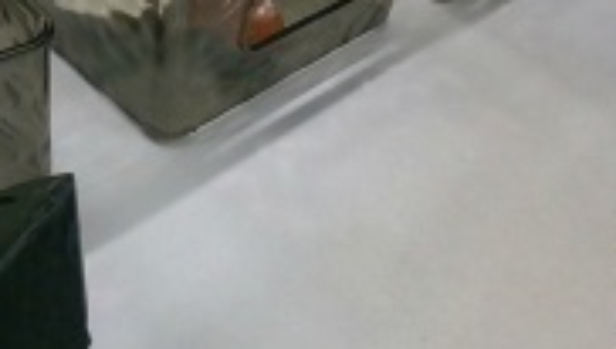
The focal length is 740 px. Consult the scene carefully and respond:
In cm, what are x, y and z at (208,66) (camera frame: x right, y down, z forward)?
(-3.6, -3.9, 26.5)

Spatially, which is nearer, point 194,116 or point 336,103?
point 194,116

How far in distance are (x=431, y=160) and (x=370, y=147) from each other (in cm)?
2.7

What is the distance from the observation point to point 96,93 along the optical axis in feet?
0.959

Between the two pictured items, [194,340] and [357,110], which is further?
[357,110]

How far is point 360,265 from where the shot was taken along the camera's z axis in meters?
0.265

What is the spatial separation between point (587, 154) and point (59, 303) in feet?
0.972

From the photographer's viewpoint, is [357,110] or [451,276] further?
[357,110]

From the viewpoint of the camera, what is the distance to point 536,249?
0.290 m

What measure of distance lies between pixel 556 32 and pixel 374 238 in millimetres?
194

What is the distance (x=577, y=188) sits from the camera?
31.8 centimetres

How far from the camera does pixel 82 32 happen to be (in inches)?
10.94

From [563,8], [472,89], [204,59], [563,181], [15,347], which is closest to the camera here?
[15,347]

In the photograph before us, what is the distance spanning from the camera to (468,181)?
30.7 centimetres

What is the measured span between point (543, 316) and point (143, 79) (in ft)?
0.553

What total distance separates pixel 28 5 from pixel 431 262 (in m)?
0.164

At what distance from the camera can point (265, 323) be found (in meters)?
0.241

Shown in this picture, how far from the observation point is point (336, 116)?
0.315 metres

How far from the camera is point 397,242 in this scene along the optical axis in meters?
0.276

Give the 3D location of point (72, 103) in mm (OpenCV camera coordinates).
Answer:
(-92, -28, 286)

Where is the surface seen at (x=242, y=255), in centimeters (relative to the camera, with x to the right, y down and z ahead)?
(-2.3, 2.8, 25.7)

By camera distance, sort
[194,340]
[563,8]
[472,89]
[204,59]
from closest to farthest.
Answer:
[194,340] < [204,59] < [472,89] < [563,8]
